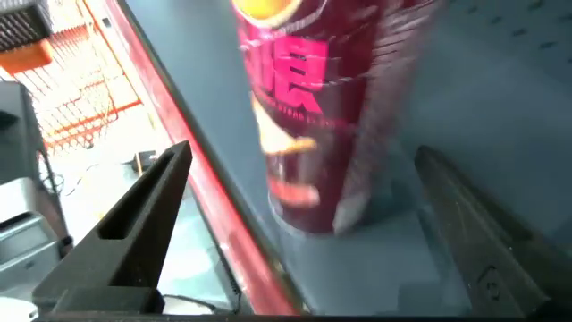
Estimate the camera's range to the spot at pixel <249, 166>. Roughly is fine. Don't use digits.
Two hundred twenty-eight millimetres.
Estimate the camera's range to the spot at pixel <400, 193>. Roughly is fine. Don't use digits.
Two hundred six millimetres.
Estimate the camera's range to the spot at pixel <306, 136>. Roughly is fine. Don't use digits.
One hundred twelve millimetres.
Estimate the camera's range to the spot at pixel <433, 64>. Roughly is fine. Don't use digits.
Two hundred eighty-eight millimetres.
